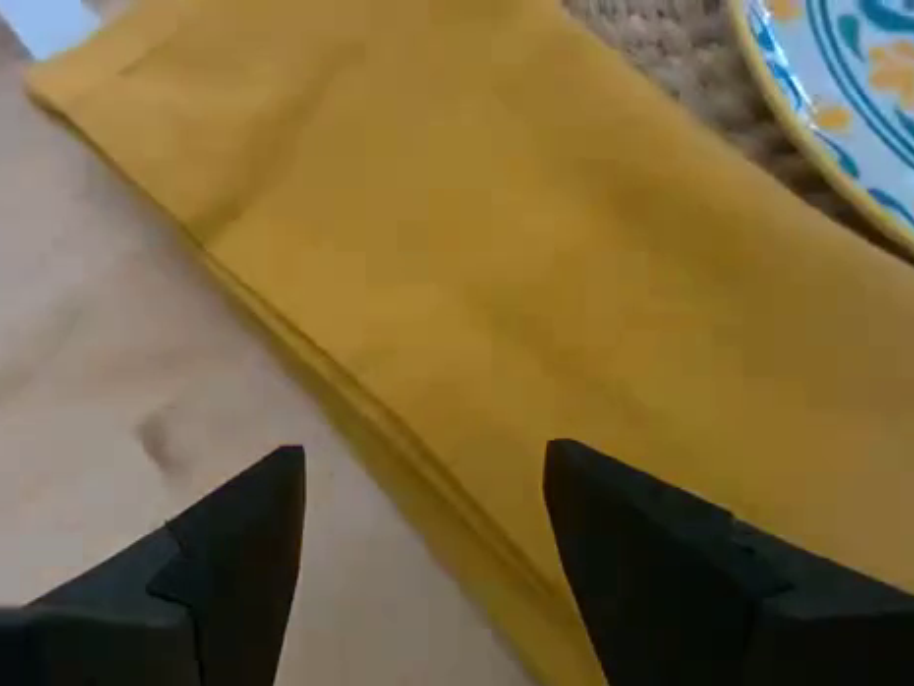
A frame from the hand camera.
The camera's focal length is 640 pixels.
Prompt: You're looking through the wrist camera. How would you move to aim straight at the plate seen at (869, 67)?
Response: Jog 11 cm right and 7 cm up.

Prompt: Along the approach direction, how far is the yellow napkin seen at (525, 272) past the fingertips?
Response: Around 5 cm to go.

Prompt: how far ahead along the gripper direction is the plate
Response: 7 cm forward.

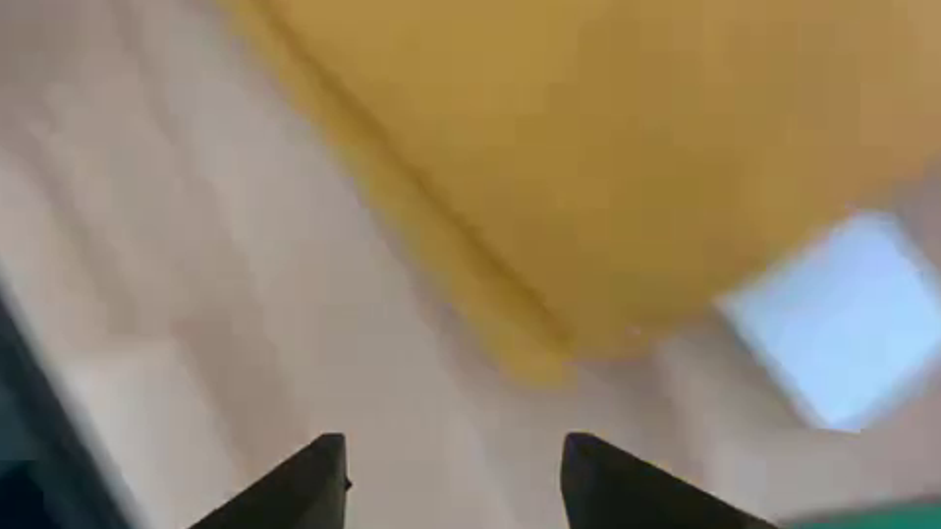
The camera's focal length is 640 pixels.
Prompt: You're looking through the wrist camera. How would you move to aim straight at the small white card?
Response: Jog 9 cm right and 1 cm up.

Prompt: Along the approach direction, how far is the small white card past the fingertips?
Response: Around 3 cm to go.

